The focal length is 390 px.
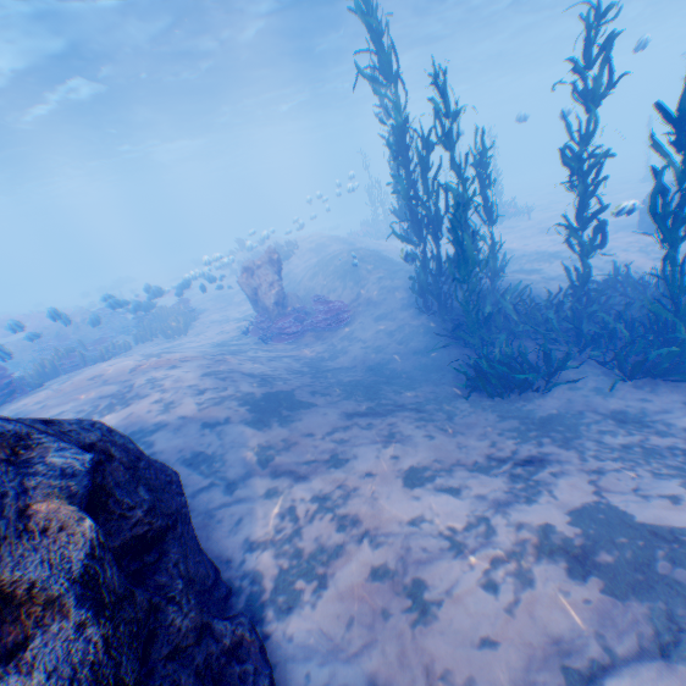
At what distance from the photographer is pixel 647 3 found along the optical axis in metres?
31.9

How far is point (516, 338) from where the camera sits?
9111mm

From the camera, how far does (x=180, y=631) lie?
8.62ft

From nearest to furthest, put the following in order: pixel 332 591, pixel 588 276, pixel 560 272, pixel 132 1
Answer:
pixel 332 591 → pixel 588 276 → pixel 560 272 → pixel 132 1

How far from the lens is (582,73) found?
7.25 meters

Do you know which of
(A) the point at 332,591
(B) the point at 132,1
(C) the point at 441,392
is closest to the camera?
(A) the point at 332,591

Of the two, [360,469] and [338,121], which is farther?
[338,121]

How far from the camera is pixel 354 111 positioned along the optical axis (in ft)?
160

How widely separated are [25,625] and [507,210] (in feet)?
98.9

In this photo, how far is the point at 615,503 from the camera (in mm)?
3772

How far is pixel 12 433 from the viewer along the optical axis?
2295 mm

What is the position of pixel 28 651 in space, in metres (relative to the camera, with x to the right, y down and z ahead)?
(-1.38, 1.36, 1.76)

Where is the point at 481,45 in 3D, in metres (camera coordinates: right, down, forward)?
(11.80, -25.12, 33.05)

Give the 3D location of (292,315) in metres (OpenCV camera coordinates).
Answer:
(-1.70, -0.92, 13.49)

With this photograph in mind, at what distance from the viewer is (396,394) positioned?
7.76m

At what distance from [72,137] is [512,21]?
114 ft

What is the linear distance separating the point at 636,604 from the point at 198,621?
10.6 ft

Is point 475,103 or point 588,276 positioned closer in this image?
point 588,276

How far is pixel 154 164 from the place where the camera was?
52030 millimetres

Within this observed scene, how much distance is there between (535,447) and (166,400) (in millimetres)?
6094

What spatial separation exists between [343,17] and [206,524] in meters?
26.1

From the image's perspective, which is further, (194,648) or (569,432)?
(569,432)

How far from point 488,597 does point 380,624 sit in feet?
3.06
